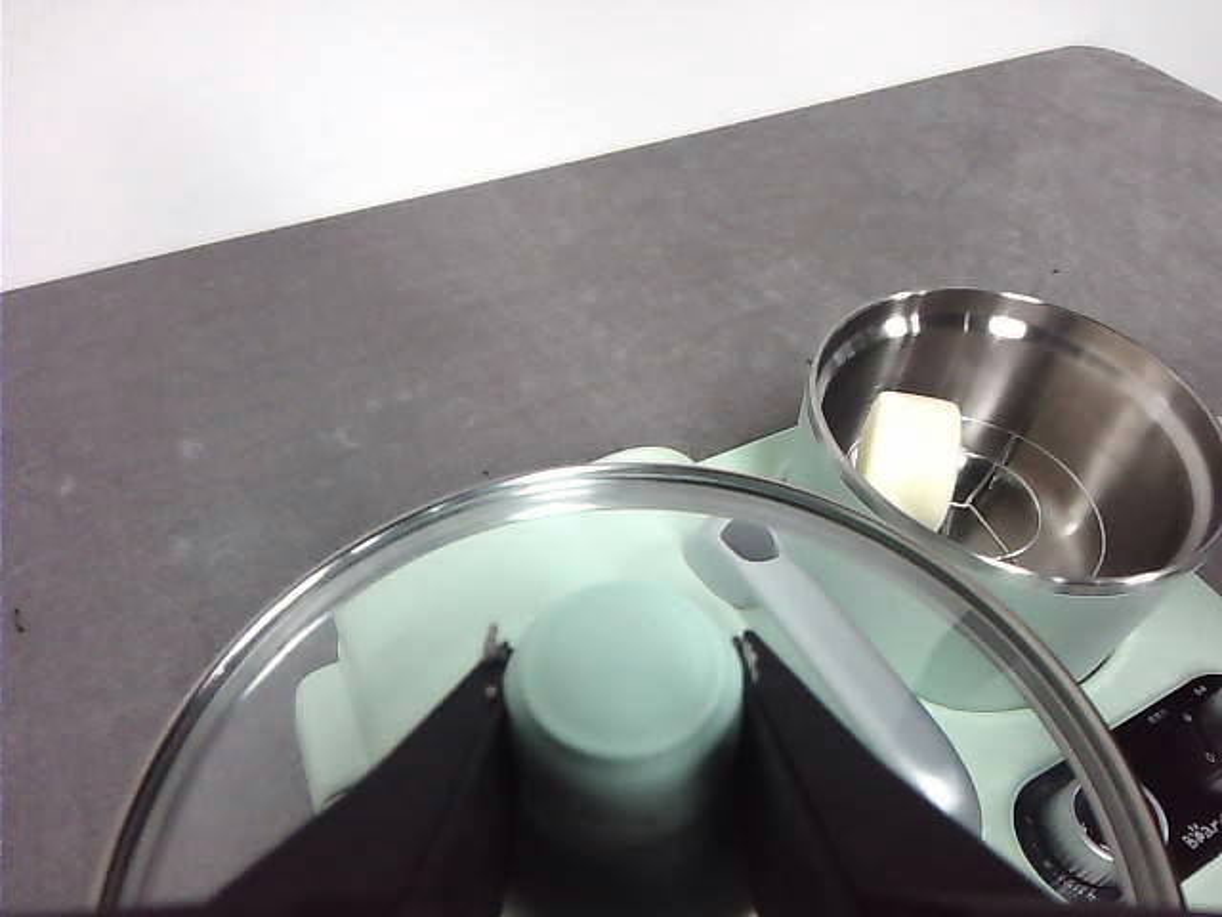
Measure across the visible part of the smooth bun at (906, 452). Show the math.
True size ≈ 4.0 cm
Opposite edges: (861, 435), (957, 472)
Apparent size = √((957 − 861)² + (472 − 435)²) = 103 px
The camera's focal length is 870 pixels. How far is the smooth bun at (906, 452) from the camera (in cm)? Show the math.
Depth = focal length × true size / apparent size = 870 × 4.0 / 103 = 33.8 cm
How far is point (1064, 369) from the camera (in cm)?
38.2
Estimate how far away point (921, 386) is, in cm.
39.7
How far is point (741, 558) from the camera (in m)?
0.19
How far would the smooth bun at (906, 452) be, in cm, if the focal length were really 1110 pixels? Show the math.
Depth = focal length × true size / apparent size = 1110 × 4.0 / 103 = 43.1 cm
